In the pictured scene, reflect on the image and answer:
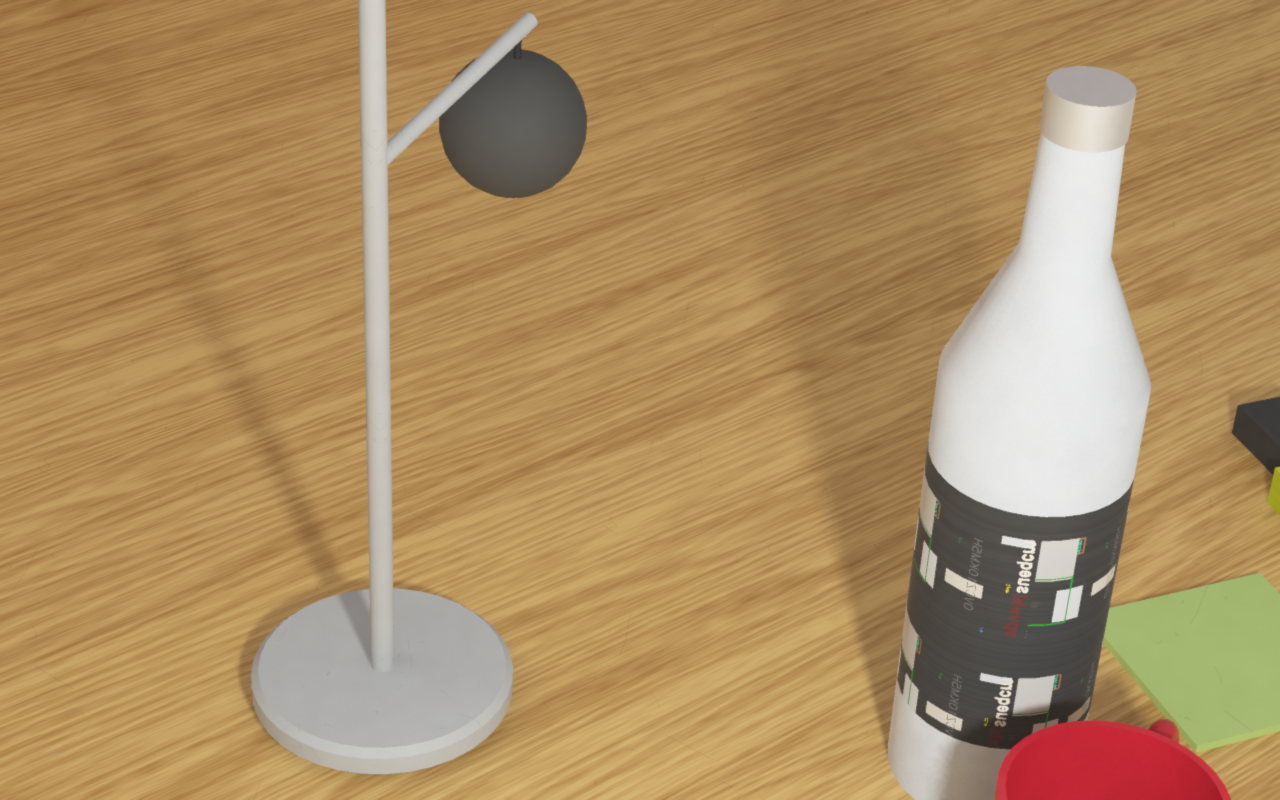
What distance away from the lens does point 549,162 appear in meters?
0.935

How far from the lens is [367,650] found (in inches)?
40.08

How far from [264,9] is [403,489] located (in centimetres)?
51.5

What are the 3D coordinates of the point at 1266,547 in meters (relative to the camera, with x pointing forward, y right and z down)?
(1.128, 0.284, 0.067)

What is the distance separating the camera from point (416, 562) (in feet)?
3.578

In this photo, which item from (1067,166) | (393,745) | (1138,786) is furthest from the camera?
(393,745)

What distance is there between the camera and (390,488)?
3.147 ft

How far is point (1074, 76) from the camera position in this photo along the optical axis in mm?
838

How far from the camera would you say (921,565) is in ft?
3.060

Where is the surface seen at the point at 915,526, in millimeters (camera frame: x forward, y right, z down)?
(1129, 125, 57)

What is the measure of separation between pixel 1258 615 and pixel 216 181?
613mm

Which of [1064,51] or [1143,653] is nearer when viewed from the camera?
[1143,653]

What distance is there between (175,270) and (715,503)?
0.331 m

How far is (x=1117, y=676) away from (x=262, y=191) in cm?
56.0

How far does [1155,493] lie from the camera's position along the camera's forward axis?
3.802 ft

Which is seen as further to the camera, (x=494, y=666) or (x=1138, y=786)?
(x=494, y=666)

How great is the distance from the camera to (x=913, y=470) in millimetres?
1165

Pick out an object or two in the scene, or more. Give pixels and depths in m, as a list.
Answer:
- bottle (1026, 470): 0.875 m
- ball (516, 127): 0.925 m
